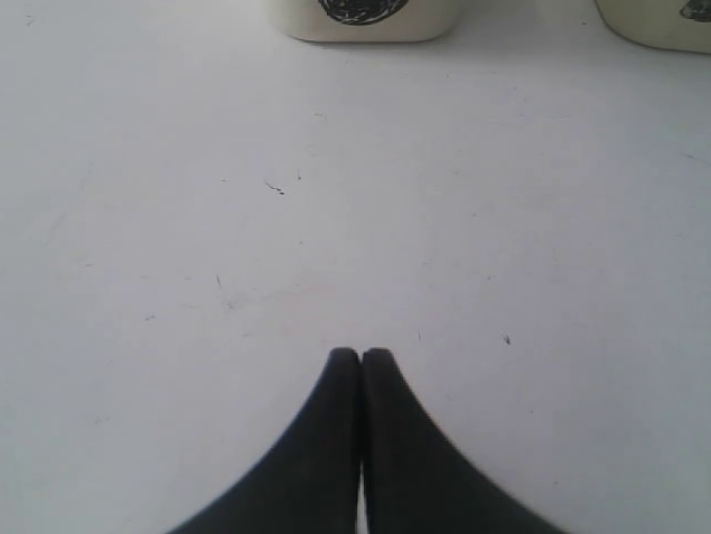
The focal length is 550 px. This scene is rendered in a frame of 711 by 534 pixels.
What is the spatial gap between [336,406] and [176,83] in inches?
13.31

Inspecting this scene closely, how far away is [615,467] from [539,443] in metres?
0.03

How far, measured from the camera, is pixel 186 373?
0.23m

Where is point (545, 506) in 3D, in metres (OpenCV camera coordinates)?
(0.070, 0.088, 0.209)

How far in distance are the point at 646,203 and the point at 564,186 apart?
4.7 centimetres

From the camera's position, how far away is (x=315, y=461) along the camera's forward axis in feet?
0.25

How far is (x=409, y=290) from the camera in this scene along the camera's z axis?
0.27 metres

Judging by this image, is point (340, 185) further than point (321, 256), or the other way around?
point (340, 185)

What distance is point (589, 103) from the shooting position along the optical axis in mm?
394

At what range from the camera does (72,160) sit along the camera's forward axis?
0.31 m

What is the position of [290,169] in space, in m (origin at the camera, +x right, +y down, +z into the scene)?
(-0.038, -0.057, 0.322)

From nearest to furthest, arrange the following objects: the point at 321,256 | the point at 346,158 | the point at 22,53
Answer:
the point at 321,256 → the point at 346,158 → the point at 22,53

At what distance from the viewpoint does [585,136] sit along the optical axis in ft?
1.21

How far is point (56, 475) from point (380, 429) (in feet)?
0.56

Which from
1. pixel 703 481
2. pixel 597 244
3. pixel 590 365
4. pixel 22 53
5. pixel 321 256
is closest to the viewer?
pixel 703 481

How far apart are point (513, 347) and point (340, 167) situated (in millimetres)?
145

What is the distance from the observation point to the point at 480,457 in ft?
0.72

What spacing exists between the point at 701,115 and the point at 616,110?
2.47 inches

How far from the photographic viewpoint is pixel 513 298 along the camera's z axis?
0.27m

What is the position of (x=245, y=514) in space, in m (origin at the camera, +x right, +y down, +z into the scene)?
(-0.012, 0.028, 0.063)

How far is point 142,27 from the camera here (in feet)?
1.37

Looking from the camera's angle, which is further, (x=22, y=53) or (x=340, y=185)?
(x=22, y=53)

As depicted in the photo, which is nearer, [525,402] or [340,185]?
[525,402]
